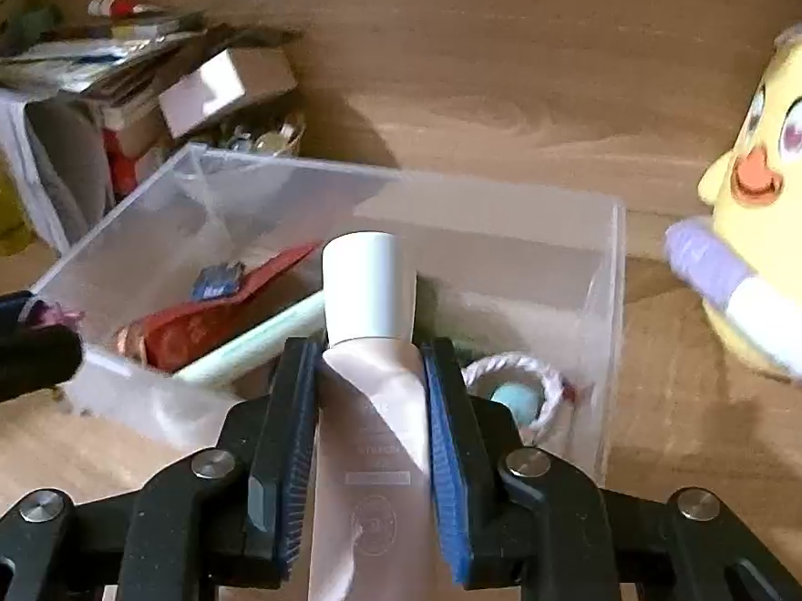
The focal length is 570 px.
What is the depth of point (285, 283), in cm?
34.4
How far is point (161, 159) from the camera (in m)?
0.403
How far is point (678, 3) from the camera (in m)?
0.278
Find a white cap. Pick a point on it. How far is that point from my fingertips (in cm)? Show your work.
Where the fingertips would meet: pixel (366, 373), depth ≈ 12.9 cm
White cap: pixel (369, 281), depth ≈ 12.3 cm
Forward = object depth - fingertip depth = 12.3 - 12.9 = -0.6 cm
Right of the fingertips ≈ 0.1 cm
Down from the fingertips ≈ -2.3 cm
Total distance = √(forward² + right² + down²) = √((-0.6)² + 0.1² + (-2.3)²) = 2.4 cm
